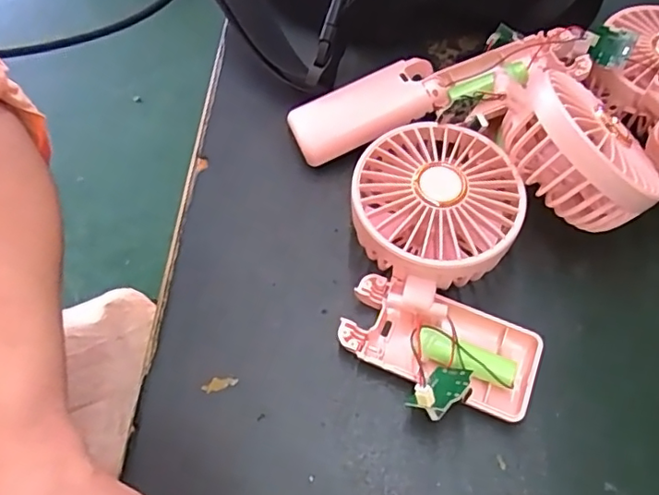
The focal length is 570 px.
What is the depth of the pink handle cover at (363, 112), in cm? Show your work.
Edge pixels: (293, 137), (433, 71)
Physical size ≈ 9.3 cm
Apparent size = √((433 - 293)² + (137 - 71)²) = 155 px
Distance = focal length · physical size / apparent size = 570 · 9.3 / 155 = 34.2 cm
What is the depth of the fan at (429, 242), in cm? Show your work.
Edge pixels: (431, 121), (431, 409)
Physical size ≈ 14.6 cm
Apparent size = 409 - 121 = 288 px
Distance = focal length · physical size / apparent size = 570 · 14.6 / 288 = 28.9 cm
